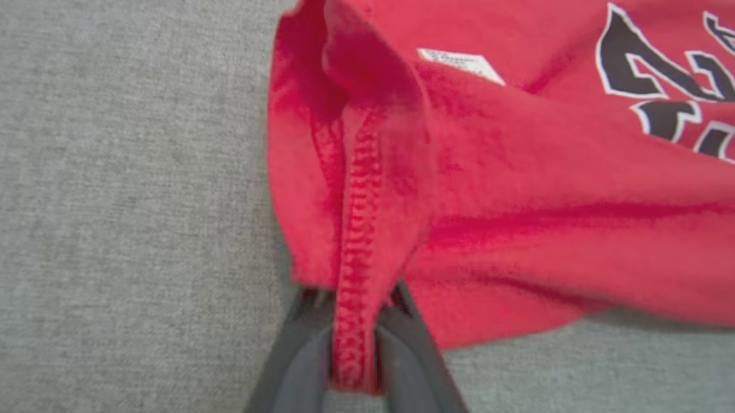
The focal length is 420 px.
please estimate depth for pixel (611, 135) It's 138 millimeters away.
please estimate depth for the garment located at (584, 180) It's 126 millimeters away.
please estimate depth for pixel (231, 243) It's 110 millimeters away.
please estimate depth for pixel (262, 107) It's 132 millimeters away.
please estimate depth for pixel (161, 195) It's 111 millimeters away.
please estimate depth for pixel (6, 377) It's 89 millimeters away.
